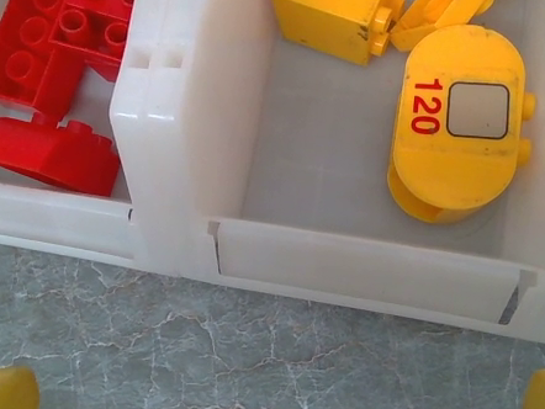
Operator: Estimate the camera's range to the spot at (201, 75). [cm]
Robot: It's about 13.2 cm away.
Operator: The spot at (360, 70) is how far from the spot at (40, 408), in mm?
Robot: I get 192 mm.
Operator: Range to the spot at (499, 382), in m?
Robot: Maybe 0.168 m.
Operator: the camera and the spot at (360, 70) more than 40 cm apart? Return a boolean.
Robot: false
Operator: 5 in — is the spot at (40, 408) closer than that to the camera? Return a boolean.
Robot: false
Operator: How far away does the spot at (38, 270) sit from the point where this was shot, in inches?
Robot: It's roughly 8.3 in from the lens.
